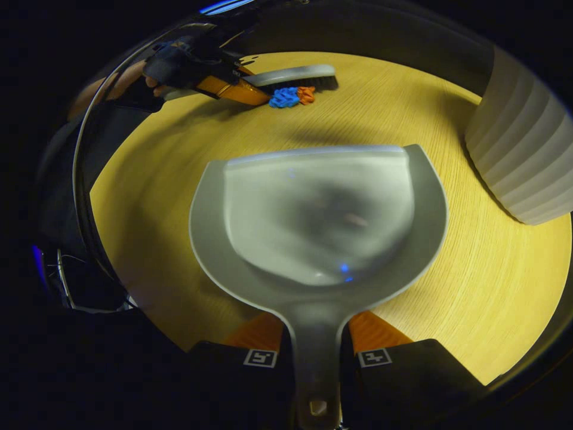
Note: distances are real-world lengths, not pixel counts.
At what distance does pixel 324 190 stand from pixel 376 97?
0.20m

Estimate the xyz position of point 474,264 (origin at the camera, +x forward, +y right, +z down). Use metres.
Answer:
(0.101, 0.163, 0.050)

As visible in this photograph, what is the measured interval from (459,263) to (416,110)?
231 mm

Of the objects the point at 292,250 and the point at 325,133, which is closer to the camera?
the point at 292,250

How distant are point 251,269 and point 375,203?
0.12 meters

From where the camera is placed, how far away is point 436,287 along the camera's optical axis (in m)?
0.11

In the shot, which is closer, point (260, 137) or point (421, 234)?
point (421, 234)

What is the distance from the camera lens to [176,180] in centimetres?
22.7

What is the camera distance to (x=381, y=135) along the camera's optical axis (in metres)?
0.17

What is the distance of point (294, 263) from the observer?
14.7 cm

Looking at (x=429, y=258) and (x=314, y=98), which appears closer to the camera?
(x=429, y=258)

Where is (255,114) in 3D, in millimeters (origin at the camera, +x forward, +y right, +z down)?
(239, -50, -164)

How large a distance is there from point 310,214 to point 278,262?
0.05 meters

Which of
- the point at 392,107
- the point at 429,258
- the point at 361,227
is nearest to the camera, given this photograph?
the point at 429,258

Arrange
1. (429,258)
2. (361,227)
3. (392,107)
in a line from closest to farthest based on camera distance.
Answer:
(429,258), (361,227), (392,107)

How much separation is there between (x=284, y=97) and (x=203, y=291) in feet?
0.95

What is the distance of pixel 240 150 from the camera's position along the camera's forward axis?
0.701 feet

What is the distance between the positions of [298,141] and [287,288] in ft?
0.55

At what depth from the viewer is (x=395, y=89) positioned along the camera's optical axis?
0.20 meters

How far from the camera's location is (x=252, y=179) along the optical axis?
7.15 inches

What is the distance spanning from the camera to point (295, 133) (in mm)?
203

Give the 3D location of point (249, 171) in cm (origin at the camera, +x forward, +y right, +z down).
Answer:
(18.5, -3.8, -4.9)

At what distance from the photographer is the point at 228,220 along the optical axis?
17.6 centimetres
